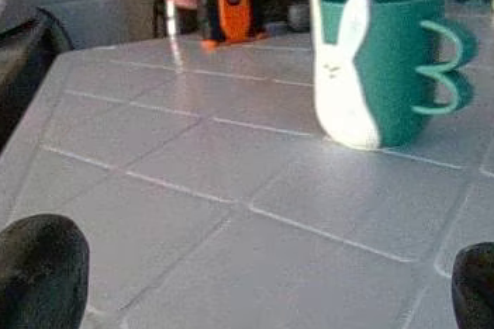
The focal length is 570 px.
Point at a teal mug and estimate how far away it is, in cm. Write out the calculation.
Pixel: (376, 33)
Endpoints: (314, 69), (468, 61)
Size in the image = sqrt((468 - 314)**2 + (69 - 61)**2) = 154 px
Real size ~ 9.0 cm
Distance from the camera = focal length * real size / size in the image = 570 * 9.0 / 154 = 33.3 cm
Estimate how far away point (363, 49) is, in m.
0.320
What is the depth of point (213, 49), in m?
0.659
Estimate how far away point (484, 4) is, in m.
0.713
